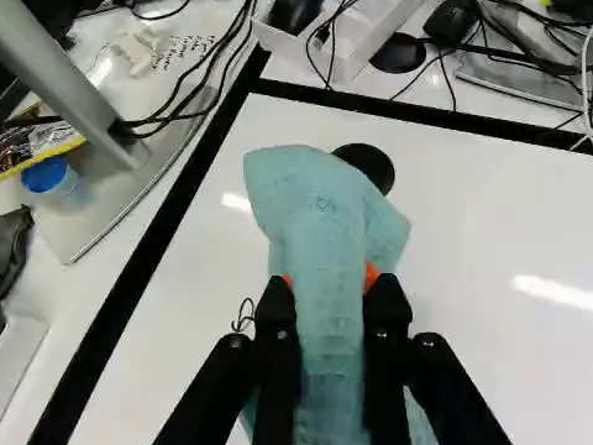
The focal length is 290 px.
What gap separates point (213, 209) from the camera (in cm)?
36.6

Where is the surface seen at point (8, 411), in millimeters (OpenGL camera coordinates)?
(-323, -211, -357)

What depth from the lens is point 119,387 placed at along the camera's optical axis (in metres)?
0.301

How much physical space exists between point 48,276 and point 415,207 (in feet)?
1.574

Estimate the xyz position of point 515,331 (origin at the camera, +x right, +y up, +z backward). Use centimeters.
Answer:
(21.2, -10.6, -26.4)

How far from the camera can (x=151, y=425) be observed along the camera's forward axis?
28.4cm

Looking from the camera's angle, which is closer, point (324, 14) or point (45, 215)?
point (324, 14)

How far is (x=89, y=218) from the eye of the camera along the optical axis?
437mm

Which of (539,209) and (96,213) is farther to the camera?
(96,213)

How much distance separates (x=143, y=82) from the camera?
54.3cm

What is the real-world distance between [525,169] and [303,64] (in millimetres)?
333

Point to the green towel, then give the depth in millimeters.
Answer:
(324, 216), 130 millimeters

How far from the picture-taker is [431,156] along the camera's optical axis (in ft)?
1.159

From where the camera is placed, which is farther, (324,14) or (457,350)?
(324,14)

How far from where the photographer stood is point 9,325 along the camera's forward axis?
34.6 cm

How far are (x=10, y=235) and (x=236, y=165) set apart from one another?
32.6 cm

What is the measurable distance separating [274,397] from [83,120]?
0.387 meters

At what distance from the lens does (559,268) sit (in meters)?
0.278
